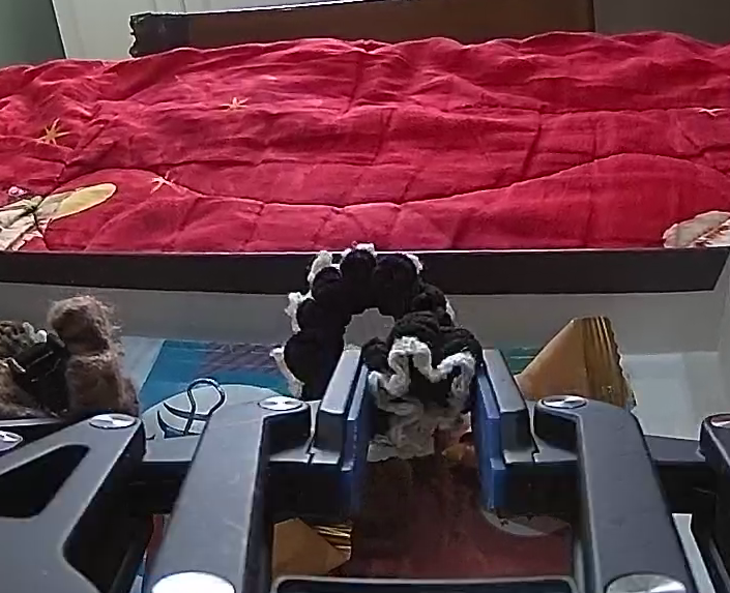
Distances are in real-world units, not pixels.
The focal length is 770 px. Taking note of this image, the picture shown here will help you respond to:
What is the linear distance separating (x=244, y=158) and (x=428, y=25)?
33.1 centimetres

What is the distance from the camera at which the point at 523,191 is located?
34.0 cm

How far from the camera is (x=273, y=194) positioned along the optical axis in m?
0.382

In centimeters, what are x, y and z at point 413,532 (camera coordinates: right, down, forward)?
(1.2, 6.2, 19.5)

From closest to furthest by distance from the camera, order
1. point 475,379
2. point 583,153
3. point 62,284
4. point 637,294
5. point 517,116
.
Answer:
point 475,379 < point 637,294 < point 62,284 < point 583,153 < point 517,116

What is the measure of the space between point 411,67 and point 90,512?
45.8cm

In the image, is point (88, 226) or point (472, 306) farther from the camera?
point (88, 226)

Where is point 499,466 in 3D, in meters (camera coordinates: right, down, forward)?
(0.017, 0.022, 0.098)

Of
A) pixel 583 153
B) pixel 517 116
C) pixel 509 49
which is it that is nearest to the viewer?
pixel 583 153

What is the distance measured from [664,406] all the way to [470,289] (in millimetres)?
73

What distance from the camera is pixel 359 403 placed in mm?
113

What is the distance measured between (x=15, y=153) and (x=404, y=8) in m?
0.385

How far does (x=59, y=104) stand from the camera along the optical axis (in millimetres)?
516

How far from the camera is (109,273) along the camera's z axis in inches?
11.04

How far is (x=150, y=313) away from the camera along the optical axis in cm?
28.0

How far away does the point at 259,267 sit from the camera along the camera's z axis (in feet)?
0.868

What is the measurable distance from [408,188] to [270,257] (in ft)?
0.391

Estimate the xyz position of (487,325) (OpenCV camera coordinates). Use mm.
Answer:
(39, 10, 249)

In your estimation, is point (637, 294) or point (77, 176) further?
point (77, 176)

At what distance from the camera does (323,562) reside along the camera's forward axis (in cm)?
18.3

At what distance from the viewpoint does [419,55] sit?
498 mm

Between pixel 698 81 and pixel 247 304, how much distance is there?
0.313 m

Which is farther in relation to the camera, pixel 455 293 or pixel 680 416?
pixel 455 293
